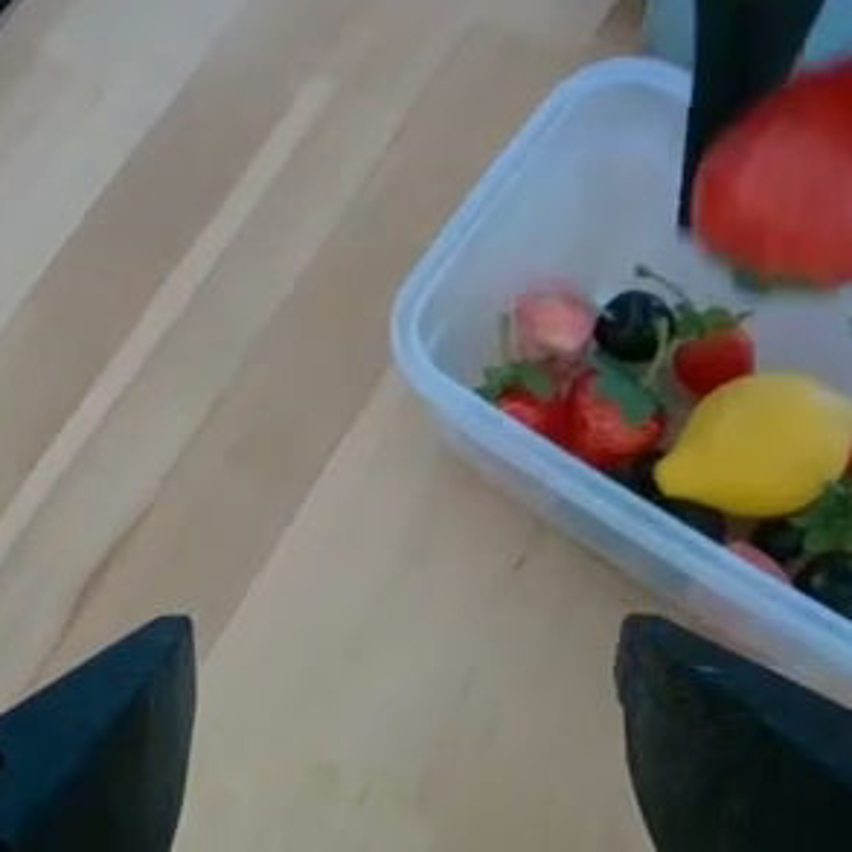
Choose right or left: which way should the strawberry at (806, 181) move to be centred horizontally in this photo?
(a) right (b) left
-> b
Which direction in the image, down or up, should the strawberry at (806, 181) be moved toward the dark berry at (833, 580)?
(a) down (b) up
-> a
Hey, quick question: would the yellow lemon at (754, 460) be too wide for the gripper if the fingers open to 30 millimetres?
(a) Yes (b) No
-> a
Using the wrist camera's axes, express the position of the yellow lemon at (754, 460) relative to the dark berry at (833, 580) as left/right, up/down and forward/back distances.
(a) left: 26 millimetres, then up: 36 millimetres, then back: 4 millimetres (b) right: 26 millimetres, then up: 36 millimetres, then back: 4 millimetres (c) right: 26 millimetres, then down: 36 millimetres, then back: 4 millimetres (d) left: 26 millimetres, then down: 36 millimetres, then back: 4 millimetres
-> a
